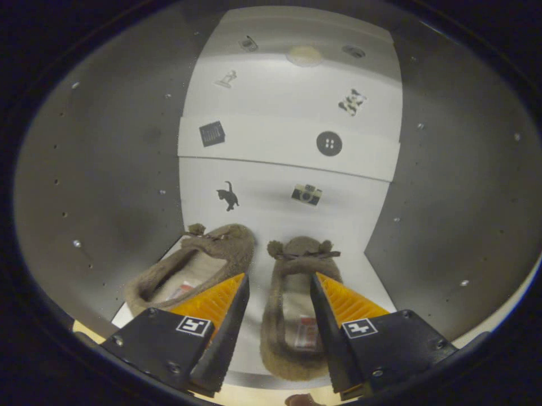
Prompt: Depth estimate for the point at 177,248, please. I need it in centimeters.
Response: 27.6 centimeters

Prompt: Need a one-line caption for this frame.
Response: A two-fingered gripper hovers over a pair of fuzzy brown slippers in front of a white panel decorated with small pictures.

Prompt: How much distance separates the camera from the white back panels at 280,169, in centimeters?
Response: 26.4 centimeters

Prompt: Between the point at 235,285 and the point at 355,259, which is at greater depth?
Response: The point at 355,259

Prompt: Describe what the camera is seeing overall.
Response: A fisheye wrist view shows two black and yellow gripper fingers reaching toward a pair of fuzzy brown slippers. Behind them is a white surface with scattered pictures, including a black cat, a camera and a button. Dark grey walls with small holes curve around both sides.

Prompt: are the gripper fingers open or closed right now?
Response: open

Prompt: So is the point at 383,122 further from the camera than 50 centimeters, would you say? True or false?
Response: False

